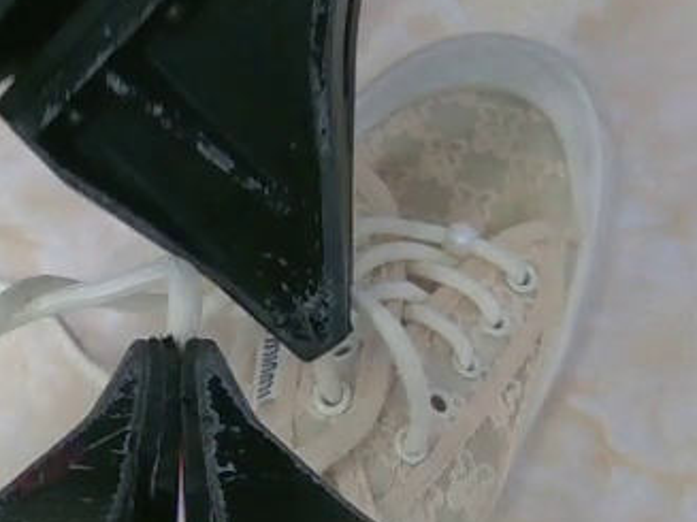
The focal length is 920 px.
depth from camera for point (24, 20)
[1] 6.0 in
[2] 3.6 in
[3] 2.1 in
[1] 6.0 in

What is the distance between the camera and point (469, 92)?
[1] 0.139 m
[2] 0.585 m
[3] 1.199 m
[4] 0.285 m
[4] 0.285 m

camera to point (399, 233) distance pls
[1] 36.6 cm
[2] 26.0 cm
[2] 26.0 cm

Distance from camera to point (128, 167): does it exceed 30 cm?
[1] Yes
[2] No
[2] No

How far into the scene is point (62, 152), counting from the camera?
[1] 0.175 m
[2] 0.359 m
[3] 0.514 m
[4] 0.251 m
[1] 0.175 m

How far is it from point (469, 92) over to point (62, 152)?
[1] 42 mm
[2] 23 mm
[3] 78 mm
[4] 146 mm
[4] 146 mm

